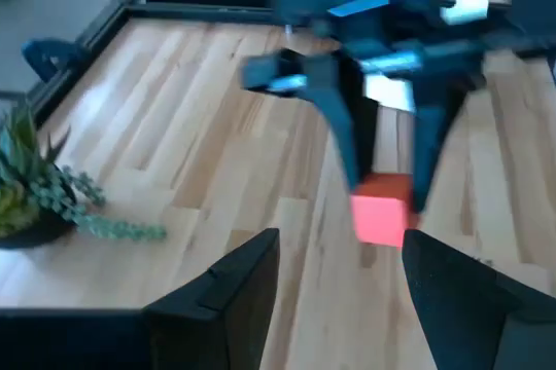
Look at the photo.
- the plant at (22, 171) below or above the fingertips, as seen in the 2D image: above
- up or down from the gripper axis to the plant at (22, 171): down
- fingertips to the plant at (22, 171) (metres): 0.371
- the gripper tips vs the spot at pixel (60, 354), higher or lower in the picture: higher
